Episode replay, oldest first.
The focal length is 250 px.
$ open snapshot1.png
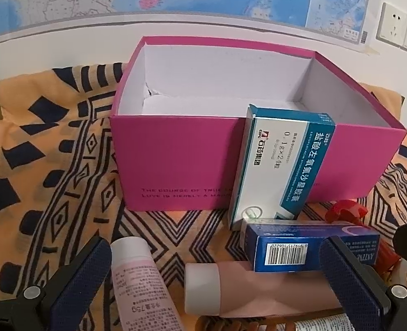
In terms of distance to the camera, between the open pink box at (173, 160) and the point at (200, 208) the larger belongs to the point at (200, 208).
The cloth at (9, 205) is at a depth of 217 mm.
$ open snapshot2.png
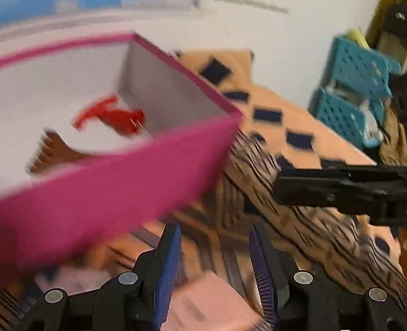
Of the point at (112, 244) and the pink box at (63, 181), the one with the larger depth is the point at (112, 244).
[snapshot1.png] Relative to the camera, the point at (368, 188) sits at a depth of 261 mm.
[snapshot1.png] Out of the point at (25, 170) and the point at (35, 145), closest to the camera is the point at (25, 170).
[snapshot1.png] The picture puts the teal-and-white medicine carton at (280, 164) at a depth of 182 mm.
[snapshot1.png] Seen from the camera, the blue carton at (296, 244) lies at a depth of 160 mm.
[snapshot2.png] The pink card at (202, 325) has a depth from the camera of 157 mm.
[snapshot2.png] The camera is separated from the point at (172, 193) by 229 mm.
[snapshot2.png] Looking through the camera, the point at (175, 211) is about 257 mm away.
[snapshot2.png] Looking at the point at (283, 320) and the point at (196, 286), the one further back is the point at (196, 286).
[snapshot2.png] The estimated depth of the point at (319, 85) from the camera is 877 mm.
